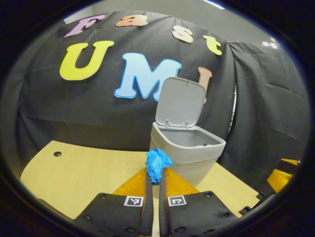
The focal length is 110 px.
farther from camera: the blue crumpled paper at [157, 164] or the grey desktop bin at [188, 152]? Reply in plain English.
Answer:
It would be the grey desktop bin.
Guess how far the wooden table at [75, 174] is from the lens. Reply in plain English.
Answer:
Somewhere near 30.5cm.
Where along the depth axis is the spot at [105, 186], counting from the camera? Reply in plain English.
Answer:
The depth is 30.3cm.
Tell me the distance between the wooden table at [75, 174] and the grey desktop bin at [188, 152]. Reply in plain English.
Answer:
Approximately 49.8cm.
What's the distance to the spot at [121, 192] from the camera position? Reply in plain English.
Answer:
About 6.7cm.
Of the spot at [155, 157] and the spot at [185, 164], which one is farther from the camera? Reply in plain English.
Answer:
Looks like the spot at [185, 164].
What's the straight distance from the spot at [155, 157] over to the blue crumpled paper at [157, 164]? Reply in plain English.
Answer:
Estimated: 1.2cm.
